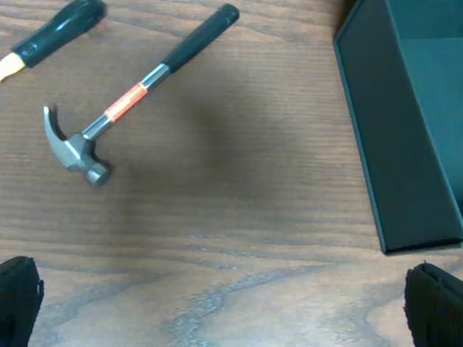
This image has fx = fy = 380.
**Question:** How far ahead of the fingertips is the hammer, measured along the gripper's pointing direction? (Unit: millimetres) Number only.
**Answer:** 155

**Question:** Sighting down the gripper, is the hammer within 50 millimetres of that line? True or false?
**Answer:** False.

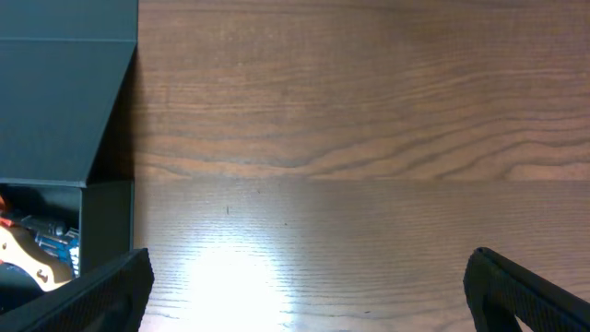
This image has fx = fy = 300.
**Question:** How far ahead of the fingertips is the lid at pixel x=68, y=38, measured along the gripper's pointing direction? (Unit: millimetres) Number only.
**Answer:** 320

